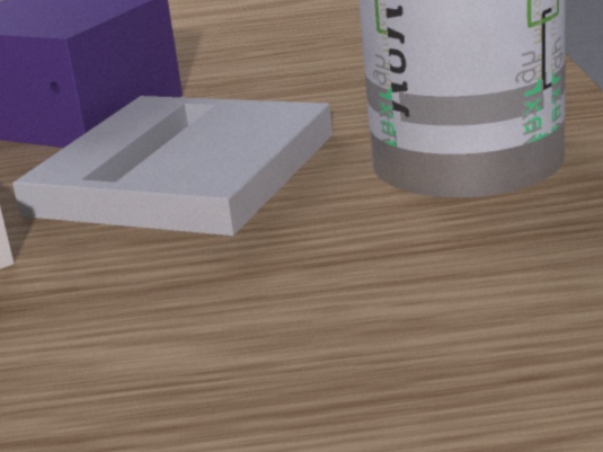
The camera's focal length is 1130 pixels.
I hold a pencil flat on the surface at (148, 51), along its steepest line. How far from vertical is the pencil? Approx. 0 deg.
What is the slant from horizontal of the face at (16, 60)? Approx. 90 deg.
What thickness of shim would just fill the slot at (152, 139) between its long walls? Approx. 13 mm.
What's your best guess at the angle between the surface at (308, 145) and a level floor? Approx. 90 deg.
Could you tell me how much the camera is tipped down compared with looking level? Approx. 25 deg.
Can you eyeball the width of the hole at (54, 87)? Approx. 5 mm.
